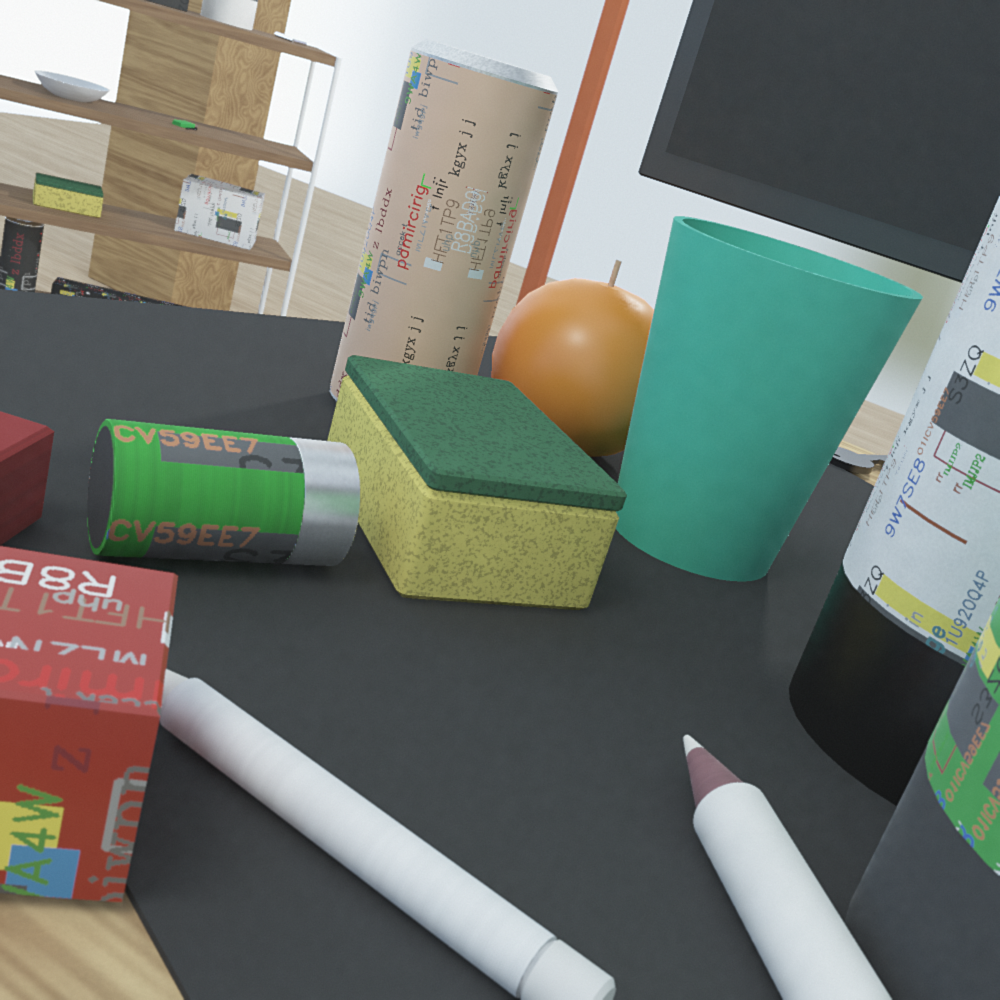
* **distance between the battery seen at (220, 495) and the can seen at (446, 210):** 15.9 cm
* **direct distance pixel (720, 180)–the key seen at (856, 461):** 17.6 cm
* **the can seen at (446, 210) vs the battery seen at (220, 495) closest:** the battery
